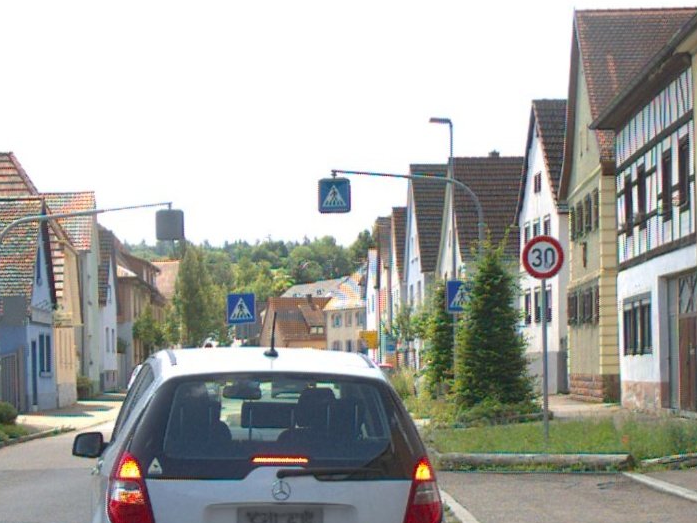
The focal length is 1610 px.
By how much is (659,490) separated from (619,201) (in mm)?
24818

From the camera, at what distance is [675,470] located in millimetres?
19851

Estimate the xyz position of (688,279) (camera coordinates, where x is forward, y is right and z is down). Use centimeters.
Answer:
(3449, 716, 38)

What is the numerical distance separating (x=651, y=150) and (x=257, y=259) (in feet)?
33.7

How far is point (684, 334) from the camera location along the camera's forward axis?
35088 millimetres

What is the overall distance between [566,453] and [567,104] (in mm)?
31524

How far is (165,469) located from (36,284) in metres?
47.9

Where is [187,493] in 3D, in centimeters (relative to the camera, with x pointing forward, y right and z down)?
(721, -72, 100)

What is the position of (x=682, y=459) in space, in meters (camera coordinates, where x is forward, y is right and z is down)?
(20.66, 4.25, 2.41)

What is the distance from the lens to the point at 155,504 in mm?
7211

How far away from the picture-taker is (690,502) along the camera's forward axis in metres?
16.4

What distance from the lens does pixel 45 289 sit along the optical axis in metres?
55.8

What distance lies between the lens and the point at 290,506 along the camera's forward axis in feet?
23.7

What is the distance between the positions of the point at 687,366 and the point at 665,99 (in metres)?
5.59

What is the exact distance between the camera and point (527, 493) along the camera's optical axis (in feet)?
59.9

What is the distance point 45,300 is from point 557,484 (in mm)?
38824

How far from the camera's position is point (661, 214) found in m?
36.3

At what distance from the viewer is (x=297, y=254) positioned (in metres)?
41.3
